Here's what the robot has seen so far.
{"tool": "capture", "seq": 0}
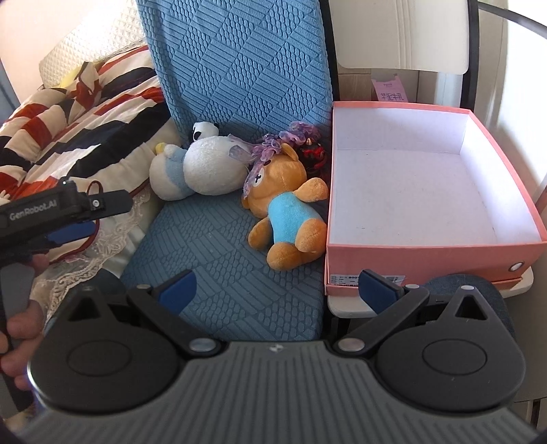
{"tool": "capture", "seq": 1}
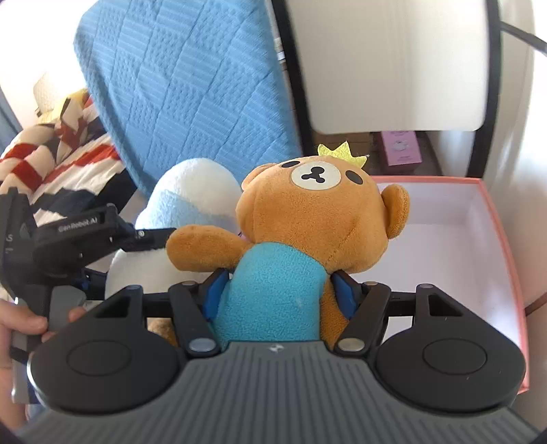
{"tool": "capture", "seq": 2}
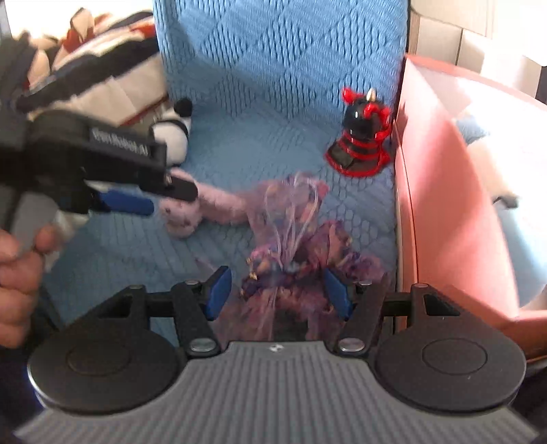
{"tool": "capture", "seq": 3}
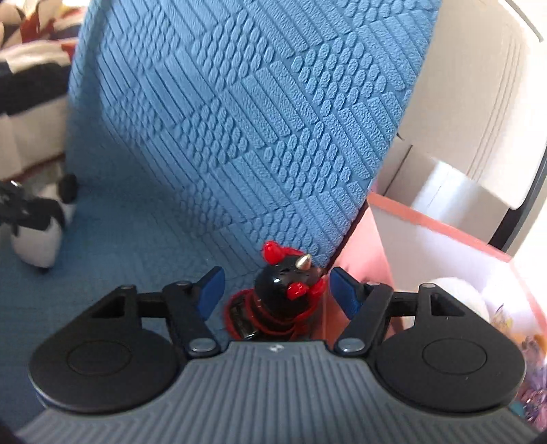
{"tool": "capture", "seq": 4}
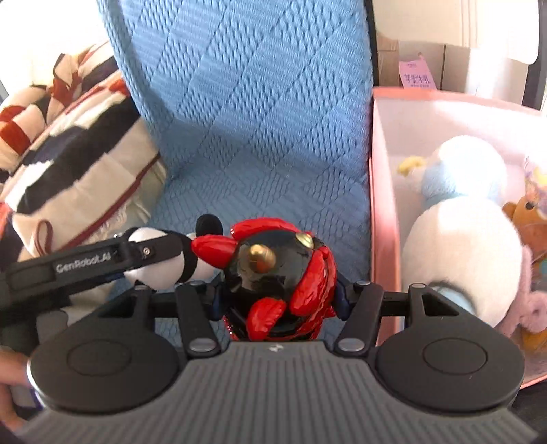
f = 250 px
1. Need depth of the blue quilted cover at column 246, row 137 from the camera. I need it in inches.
Its depth is about 12.4 inches.
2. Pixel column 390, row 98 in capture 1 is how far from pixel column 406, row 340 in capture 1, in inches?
It's about 12.6 inches.
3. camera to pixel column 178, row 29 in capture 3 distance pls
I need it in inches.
5.7 inches.
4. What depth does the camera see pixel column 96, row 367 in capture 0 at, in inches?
Approximately 1.5 inches.
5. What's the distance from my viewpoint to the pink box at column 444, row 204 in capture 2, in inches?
Depth: 4.9 inches.
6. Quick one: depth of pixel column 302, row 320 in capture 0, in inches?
About 12.0 inches.
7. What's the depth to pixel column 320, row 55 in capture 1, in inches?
The depth is 10.8 inches.
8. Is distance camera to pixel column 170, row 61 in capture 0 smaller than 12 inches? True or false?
false
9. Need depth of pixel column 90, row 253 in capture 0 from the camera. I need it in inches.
Looks like 14.1 inches.
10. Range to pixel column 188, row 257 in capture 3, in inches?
Close to 9.3 inches.
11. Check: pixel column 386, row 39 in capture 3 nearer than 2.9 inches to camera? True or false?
false
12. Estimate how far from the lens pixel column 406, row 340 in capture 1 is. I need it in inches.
The camera is 2.1 inches from pixel column 406, row 340 in capture 1.
